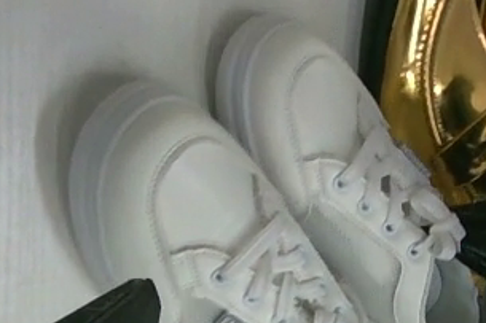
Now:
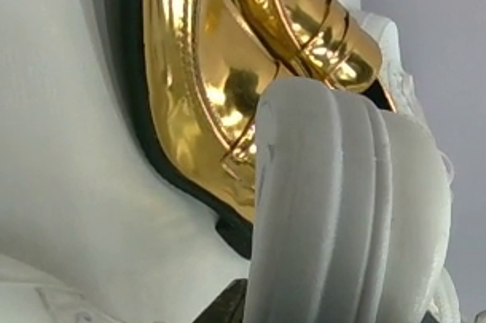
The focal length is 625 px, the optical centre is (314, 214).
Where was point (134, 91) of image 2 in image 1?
[371, 69]
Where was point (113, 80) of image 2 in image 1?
[356, 56]
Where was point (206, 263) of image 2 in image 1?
hidden
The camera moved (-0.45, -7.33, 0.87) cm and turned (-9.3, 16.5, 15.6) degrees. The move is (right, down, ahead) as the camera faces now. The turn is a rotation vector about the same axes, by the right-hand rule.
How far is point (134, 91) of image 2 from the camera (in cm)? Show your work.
Same point in image 1: (371, 69)
Lens distortion: small
With the camera's turn undone = (371, 69) rotated by (9.3, -16.5, -15.6) degrees = (130, -33)
Shift in y = -33 - 91 = -124 px
Pixels from centre = -33 - 214 = -247 px
Depth = (focal length * move down - pixels from centre * move ahead) / shift = (625 * (-7.33) - (-247) * 0.87) / (-124) = (-4581.25 - (-214.89)) / (-124) = -4366.36 / (-124) = 35.2 cm
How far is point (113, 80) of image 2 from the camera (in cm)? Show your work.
Same point in image 1: (356, 56)
Lens distortion: small
With the camera's turn undone = (356, 56) rotated by (9.3, -16.5, -15.6) degrees = (109, -45)
Shift in y = -45 - 80 = -125 px
Pixels from centre = -45 - 214 = -259 px
Depth = (focal length * move down - pixels from centre * move ahead) / shift = (625 * (-7.33) - (-259) * 0.87) / (-125) = (-4581.25 - (-225.33)) / (-125) = -4355.92 / (-125) = 34.8 cm
